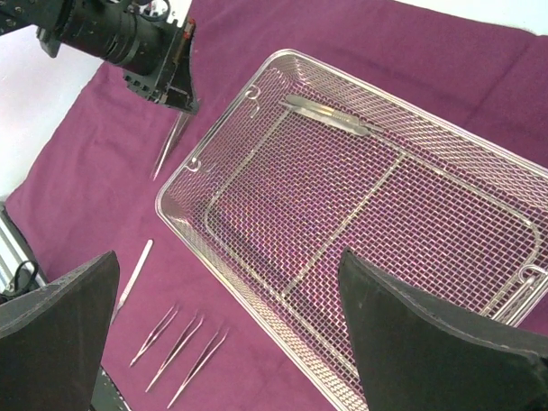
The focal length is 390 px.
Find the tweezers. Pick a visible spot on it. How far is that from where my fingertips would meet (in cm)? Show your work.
Where the fingertips would meet: pixel (227, 260), depth ≈ 14.9 cm
Tweezers: pixel (168, 317), depth ≈ 48.9 cm
Ahead = object depth - fingertip depth = 48.9 - 14.9 = 34.0 cm
Right of the fingertips ≈ -7.8 cm
Down from the fingertips ≈ 11.0 cm
Distance = sqrt(ahead^2 + right^2 + down^2) = sqrt(34.0^2 + (-7.8)^2 + 11.0^2) = 36.6 cm
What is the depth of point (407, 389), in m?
0.091
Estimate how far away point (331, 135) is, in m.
0.465
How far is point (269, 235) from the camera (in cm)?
46.1
